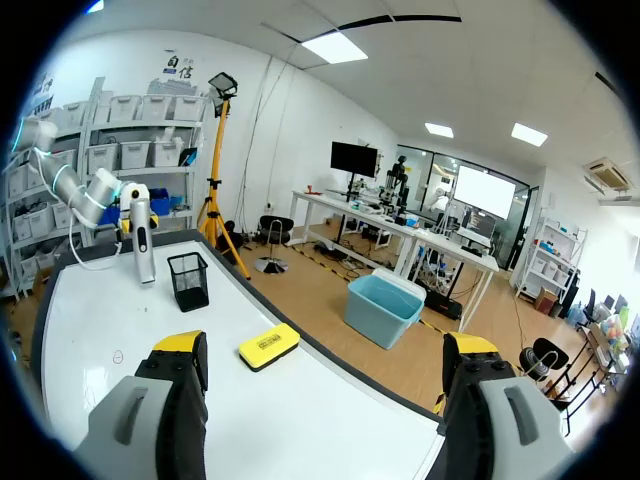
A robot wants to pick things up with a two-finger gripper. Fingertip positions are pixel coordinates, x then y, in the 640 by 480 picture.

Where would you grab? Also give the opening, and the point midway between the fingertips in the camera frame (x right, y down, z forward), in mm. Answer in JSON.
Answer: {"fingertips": [[255, 335], [289, 364]], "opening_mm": 89, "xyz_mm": [-96, 185, 333]}

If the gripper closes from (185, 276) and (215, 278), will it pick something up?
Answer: Yes

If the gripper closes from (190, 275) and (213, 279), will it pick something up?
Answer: Yes

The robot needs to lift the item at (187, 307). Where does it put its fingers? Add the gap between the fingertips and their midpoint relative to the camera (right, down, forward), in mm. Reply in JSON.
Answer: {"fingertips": [[170, 285], [207, 276]], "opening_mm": 90, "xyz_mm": [-287, 77, 375]}

